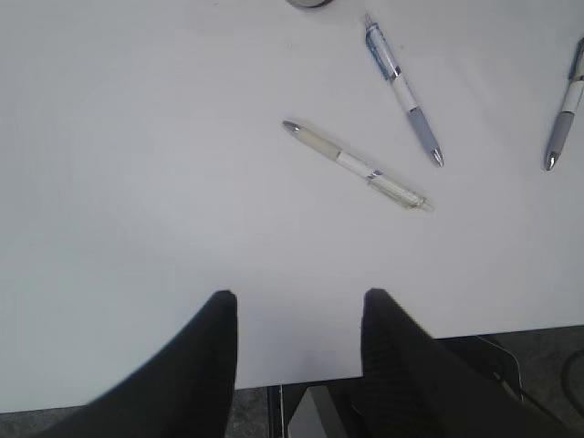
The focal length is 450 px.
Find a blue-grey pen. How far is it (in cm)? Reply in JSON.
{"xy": [376, 41], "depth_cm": 38.9}
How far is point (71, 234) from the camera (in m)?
0.359
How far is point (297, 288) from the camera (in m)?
0.371
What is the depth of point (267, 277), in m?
0.369
